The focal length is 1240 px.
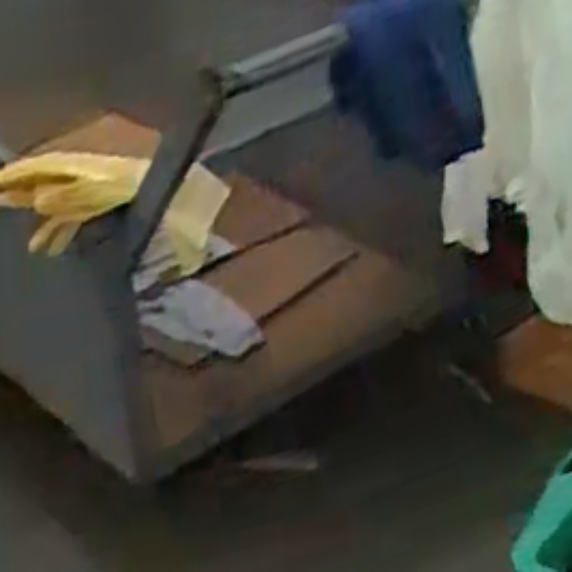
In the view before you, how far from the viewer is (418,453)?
2184mm

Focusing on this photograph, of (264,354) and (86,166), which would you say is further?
(264,354)

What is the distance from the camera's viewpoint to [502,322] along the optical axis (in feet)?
6.77

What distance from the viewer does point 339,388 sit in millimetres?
2137

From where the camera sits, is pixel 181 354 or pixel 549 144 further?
pixel 181 354

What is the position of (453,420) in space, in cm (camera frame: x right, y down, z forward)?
(29.2, 23.6, 216.4)

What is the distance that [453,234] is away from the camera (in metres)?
1.82

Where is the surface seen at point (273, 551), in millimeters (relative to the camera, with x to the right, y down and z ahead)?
(-23, 490, 2255)

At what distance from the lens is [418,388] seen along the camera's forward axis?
213.0cm

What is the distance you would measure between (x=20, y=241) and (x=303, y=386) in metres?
0.67

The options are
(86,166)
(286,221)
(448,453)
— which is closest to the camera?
(86,166)

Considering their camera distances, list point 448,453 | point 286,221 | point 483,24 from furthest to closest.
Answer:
point 448,453
point 286,221
point 483,24

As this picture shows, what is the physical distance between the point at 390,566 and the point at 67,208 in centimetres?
109.1

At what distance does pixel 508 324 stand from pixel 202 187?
0.72 meters

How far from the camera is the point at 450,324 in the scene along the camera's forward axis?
2052 millimetres

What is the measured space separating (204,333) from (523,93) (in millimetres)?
700

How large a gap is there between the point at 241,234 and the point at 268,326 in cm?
20.7

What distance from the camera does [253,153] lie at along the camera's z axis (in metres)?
1.75

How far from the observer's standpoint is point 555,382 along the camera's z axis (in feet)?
7.38

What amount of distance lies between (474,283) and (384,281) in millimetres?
150

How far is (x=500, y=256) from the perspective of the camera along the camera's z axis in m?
1.90

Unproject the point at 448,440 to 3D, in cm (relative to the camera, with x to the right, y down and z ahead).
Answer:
(28.7, 27.2, 218.0)

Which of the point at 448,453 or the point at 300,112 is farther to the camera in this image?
the point at 448,453
